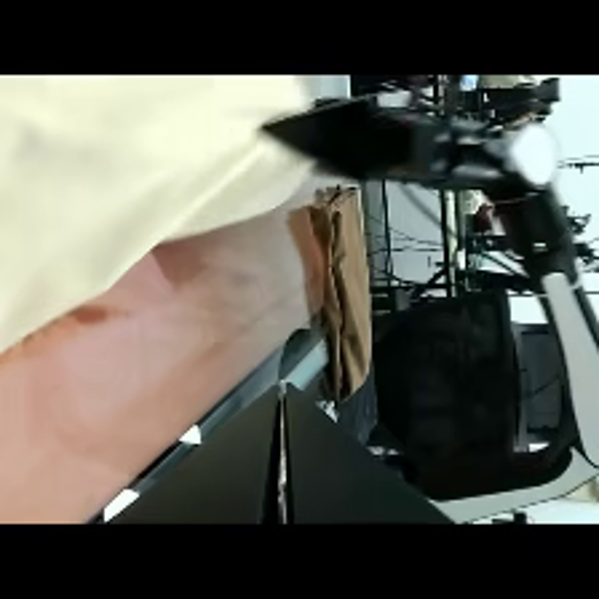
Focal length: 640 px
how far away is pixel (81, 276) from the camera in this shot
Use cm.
Close to 46.4 centimetres.
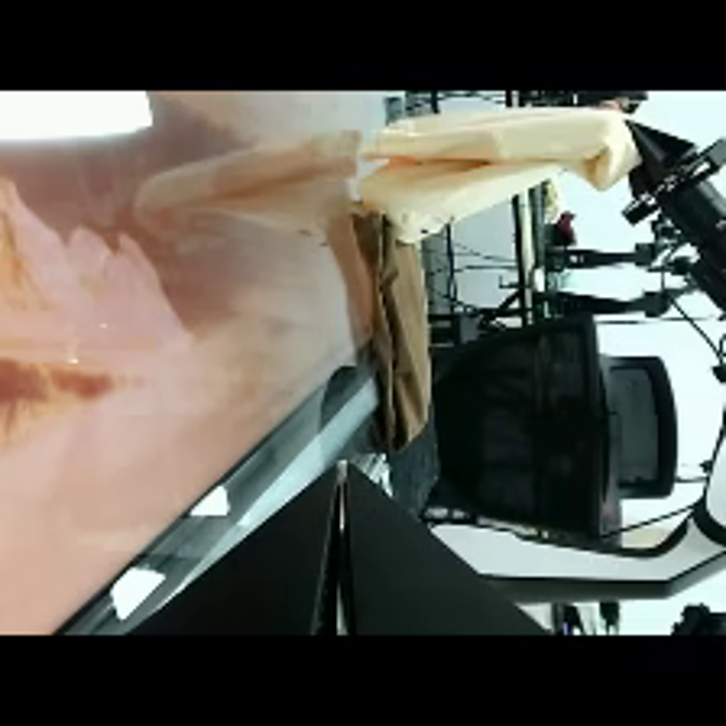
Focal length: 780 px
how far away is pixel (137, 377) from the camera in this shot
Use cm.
Close to 52.6 centimetres.
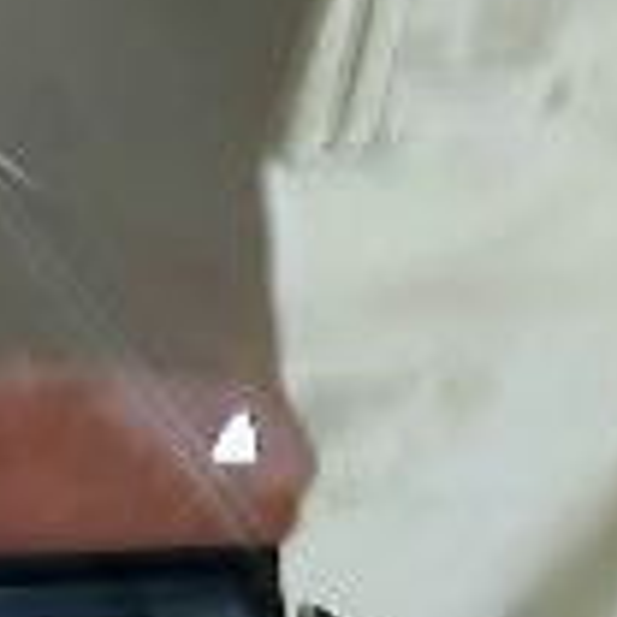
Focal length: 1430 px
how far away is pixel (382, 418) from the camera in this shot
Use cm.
Close to 28.4 centimetres.
